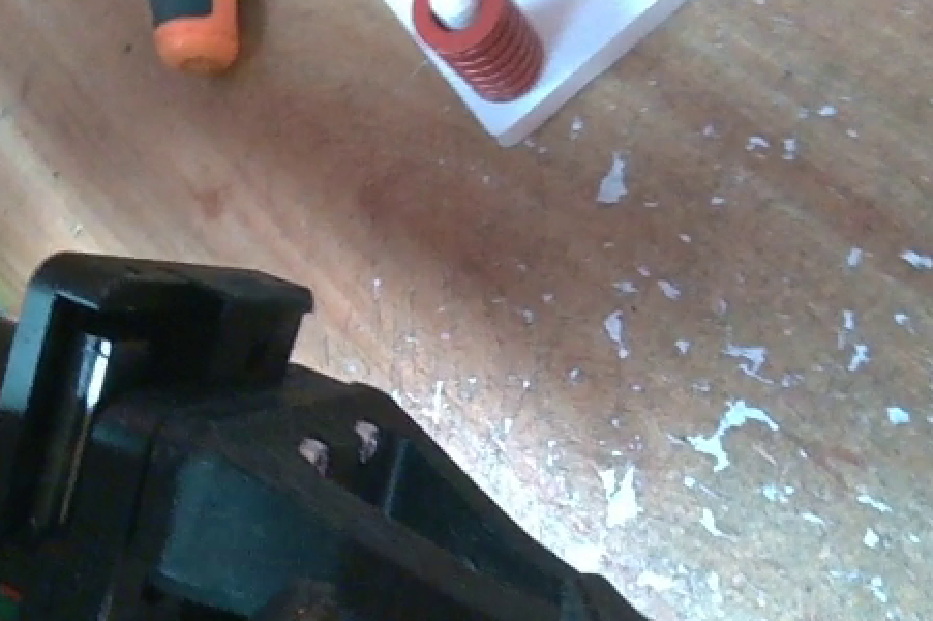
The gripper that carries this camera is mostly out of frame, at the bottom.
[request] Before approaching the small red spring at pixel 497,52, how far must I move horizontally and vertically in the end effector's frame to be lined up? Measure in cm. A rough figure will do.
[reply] right 1, then up 4
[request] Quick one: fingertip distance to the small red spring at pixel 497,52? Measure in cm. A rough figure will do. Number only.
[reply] 20
